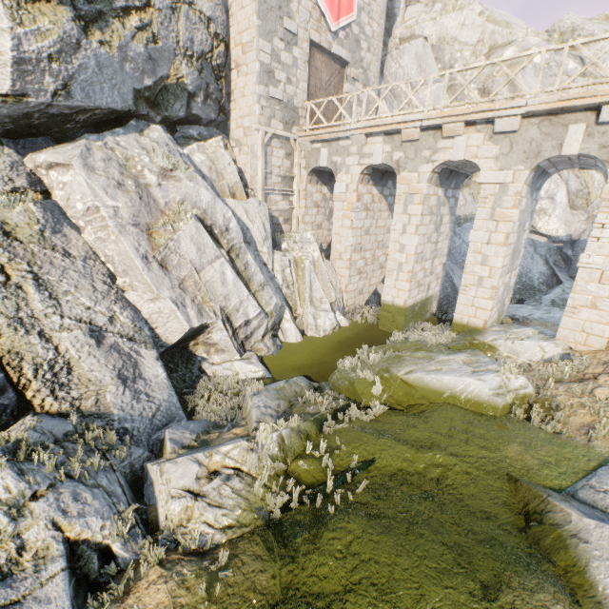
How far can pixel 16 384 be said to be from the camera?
6.08m

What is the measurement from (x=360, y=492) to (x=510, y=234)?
9136 mm

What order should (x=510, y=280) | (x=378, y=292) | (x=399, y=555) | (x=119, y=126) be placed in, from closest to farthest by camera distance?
(x=399, y=555) < (x=119, y=126) < (x=510, y=280) < (x=378, y=292)

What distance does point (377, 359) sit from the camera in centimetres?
912

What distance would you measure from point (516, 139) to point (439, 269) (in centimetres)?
634

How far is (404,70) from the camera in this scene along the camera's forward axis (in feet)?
68.5

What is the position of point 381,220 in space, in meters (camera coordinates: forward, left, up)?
(15.29, -3.85, 4.23)

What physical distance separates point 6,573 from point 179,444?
3127mm

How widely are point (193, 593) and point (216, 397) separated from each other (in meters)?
4.97

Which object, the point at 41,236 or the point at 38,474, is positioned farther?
the point at 41,236

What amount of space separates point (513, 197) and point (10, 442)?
1344cm

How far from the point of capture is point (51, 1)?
7477 mm

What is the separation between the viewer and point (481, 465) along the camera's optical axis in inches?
216

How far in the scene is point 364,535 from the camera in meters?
4.30

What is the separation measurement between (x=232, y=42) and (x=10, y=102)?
9.34 metres

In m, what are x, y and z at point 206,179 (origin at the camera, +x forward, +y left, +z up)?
(11.50, 3.72, 4.73)

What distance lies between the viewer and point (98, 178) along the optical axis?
27.7 feet

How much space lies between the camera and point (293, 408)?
7754mm

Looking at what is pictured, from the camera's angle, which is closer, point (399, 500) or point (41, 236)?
point (399, 500)

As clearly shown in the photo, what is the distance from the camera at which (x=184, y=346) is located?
967 centimetres

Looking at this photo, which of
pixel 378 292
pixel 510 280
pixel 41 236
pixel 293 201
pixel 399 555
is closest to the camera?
pixel 399 555

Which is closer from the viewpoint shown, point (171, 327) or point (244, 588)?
point (244, 588)

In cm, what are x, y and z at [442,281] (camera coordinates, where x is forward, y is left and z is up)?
(1528, -690, 117)
